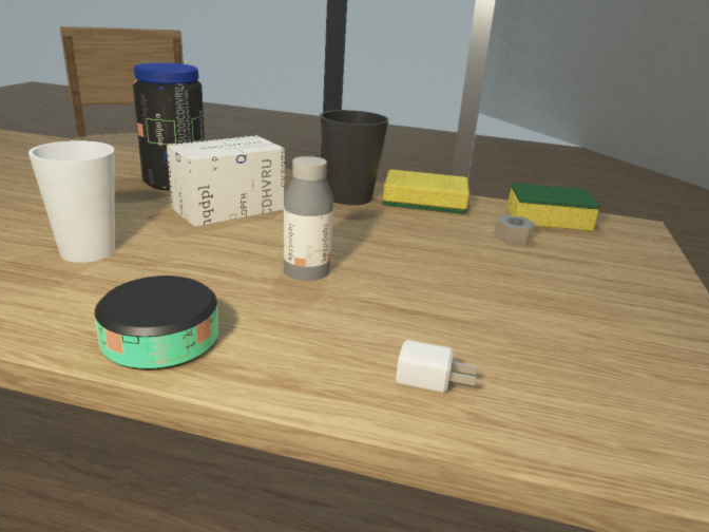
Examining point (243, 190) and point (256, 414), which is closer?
point (256, 414)

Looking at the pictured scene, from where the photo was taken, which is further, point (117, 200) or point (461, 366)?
point (117, 200)

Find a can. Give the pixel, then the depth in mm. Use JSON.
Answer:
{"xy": [156, 322], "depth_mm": 392}

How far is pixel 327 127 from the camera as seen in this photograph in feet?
2.258

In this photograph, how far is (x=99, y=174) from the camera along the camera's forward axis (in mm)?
511

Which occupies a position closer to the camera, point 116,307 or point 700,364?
point 116,307

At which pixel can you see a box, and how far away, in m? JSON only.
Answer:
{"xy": [226, 178], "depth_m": 0.634}

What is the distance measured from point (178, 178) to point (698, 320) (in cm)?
54.2

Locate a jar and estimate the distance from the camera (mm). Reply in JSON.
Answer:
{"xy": [166, 115], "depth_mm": 688}

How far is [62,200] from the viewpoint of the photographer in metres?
0.507

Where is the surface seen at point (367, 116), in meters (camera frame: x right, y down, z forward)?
(0.017, -0.194, 0.744)

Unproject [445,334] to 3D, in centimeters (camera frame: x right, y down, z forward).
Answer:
(7.5, 5.6, 46.7)

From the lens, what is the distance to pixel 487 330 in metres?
0.476

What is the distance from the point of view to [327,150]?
2.314 feet

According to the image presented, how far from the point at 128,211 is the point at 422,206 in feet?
1.160

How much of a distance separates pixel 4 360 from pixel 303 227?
248 mm

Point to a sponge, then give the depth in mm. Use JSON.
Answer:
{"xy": [426, 191], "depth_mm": 718}

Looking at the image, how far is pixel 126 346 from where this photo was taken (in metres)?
0.388

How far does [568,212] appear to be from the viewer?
69.0cm

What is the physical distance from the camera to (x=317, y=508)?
127.3cm

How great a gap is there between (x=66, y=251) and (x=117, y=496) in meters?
0.936
